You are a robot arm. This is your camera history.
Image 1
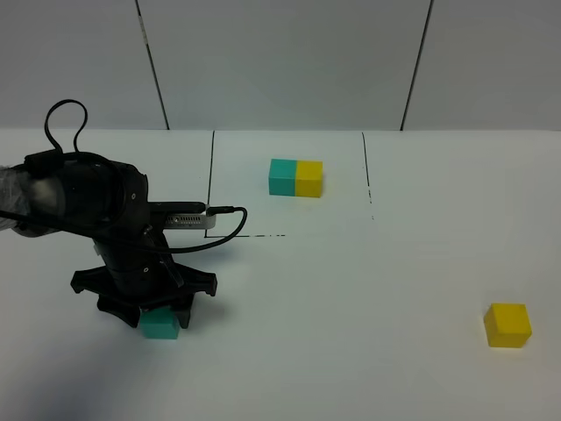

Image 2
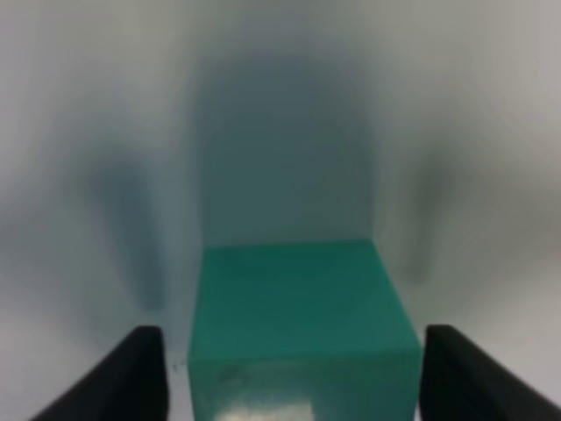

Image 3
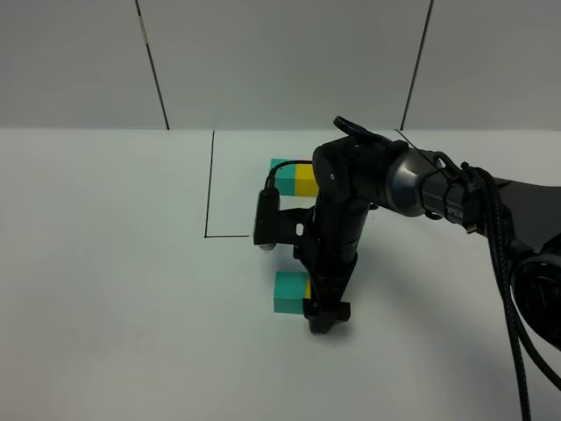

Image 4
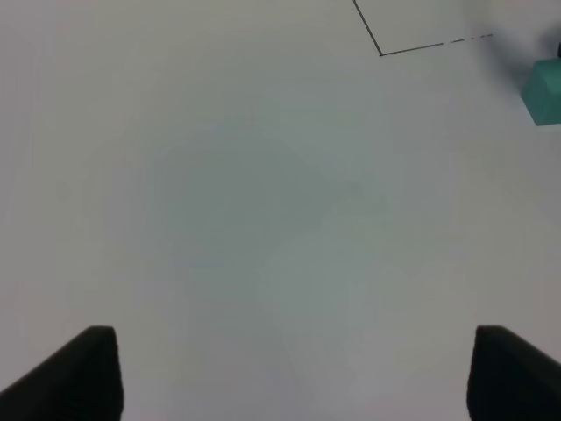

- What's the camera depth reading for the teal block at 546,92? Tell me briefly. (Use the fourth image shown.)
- Estimated at 46.7 centimeters.
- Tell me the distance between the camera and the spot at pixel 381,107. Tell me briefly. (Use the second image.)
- That's 14.0 centimeters.
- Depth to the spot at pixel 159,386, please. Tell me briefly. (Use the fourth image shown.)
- The camera is 34.7 centimeters from the spot at pixel 159,386.
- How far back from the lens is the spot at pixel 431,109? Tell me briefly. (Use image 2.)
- Close to 14.1 centimeters.
